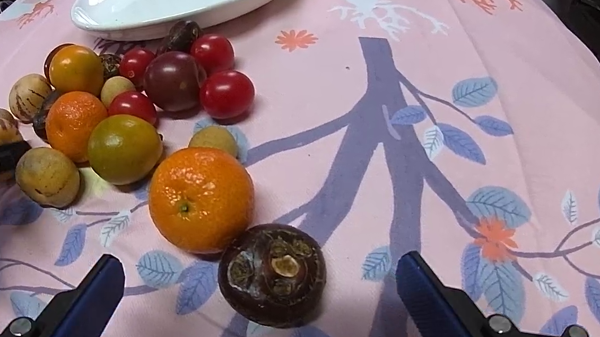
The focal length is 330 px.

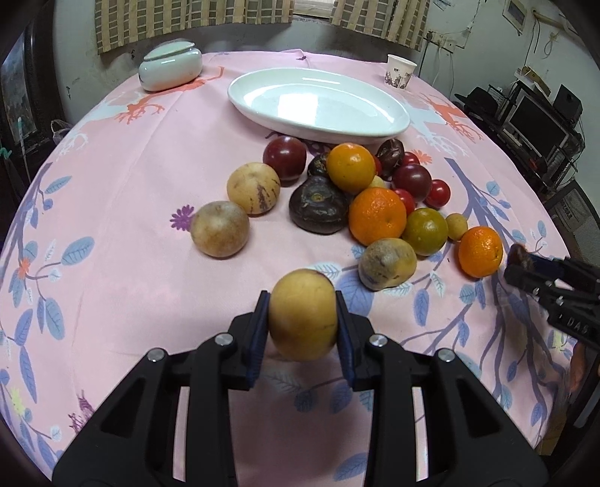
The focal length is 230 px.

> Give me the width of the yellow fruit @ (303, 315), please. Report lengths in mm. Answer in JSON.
{"value_mm": 30}
